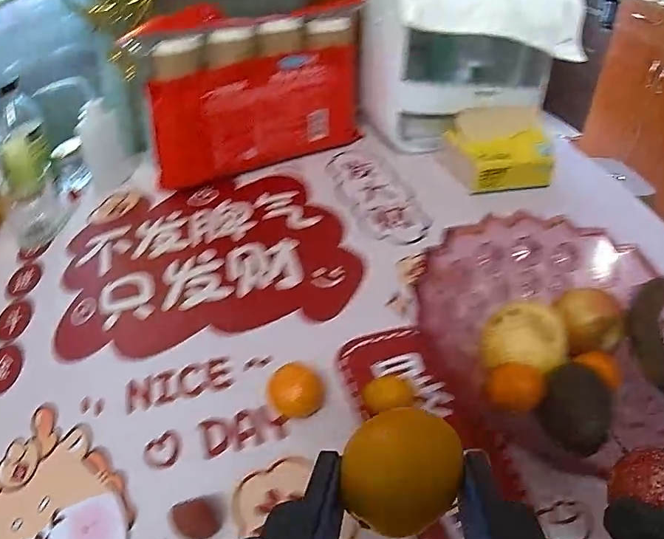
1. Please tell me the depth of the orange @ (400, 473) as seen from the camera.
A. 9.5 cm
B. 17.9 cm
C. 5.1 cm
A
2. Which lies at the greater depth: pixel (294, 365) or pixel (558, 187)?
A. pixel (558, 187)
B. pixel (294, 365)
A
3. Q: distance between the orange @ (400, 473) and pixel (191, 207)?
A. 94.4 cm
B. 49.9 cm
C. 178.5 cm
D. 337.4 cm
B
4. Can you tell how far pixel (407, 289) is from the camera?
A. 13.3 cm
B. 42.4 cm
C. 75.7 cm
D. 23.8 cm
B
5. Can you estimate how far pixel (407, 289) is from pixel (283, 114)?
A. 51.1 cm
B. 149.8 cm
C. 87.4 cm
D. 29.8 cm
D
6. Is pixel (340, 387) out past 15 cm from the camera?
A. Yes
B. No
A
